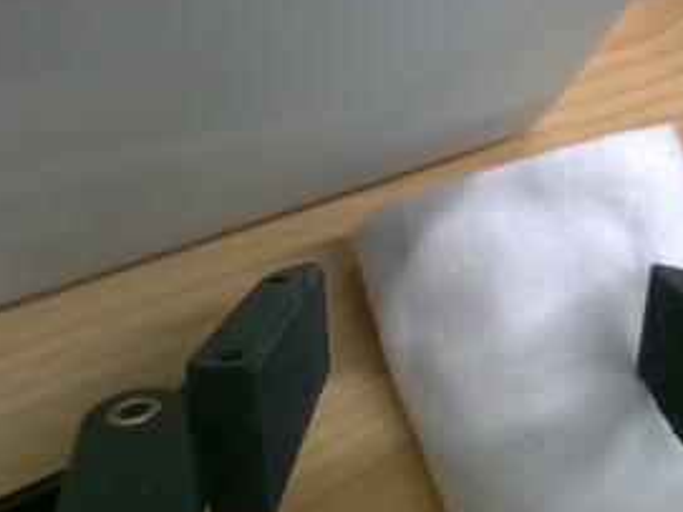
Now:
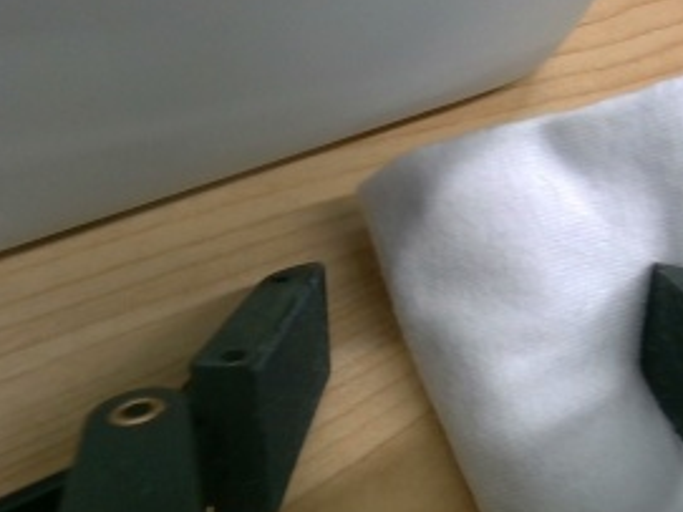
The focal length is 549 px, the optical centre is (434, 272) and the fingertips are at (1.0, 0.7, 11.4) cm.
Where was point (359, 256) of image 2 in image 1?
[352, 294]
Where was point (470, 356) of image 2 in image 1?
[444, 377]
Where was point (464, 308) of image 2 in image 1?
[439, 336]
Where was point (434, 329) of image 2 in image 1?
[416, 352]
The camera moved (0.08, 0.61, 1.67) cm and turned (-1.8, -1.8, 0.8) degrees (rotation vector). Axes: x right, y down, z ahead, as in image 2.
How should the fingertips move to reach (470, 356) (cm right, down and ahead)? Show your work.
Match in image 1: (444, 377)
Lens distortion: small
With the camera's turn undone = (444, 377) rotated by (1.8, 1.8, -0.8) degrees = (463, 359)
Parallax in x = 463 − 470 = -7 px, too small to triangulate
Depth by eye ≈ 11.0 cm
Right of the camera = (x − centre x) × depth / focal length = (470 − 434) × 11.0 / 549 = 0.7 cm
Down from the camera = (y − centre y) × depth / focal length = (356 − 272) × 11.0 / 549 = 1.7 cm
Offset = (right, down, depth) − fingertips = (0.7, 1.7, 11.0) − (1.0, 0.7, 11.4) = (-0.3, 1.0, -0.4) cm
Would closing now pinch that exact spot? yes
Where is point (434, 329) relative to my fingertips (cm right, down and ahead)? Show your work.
Match in image 1: (416, 352)
Lens distortion: small
With the camera's turn undone = (416, 352) rotated by (1.8, 1.8, -0.8) degrees = (434, 335)
Parallax in y = 335 − 329 = 6 px, too small to triangulate
Depth by eye ≈ 11.8 cm
Right of the camera = (x − centre x) × depth / focal length = (434 − 434) × 11.8 / 549 = 0.0 cm
Down from the camera = (y − centre y) × depth / focal length = (329 − 272) × 11.8 / 549 = 1.2 cm
Offset = (right, down, depth) − fingertips = (0.0, 1.2, 11.8) − (1.0, 0.7, 11.4) = (-1.0, 0.5, 0.4) cm
Would closing now pinch that exact spot? yes
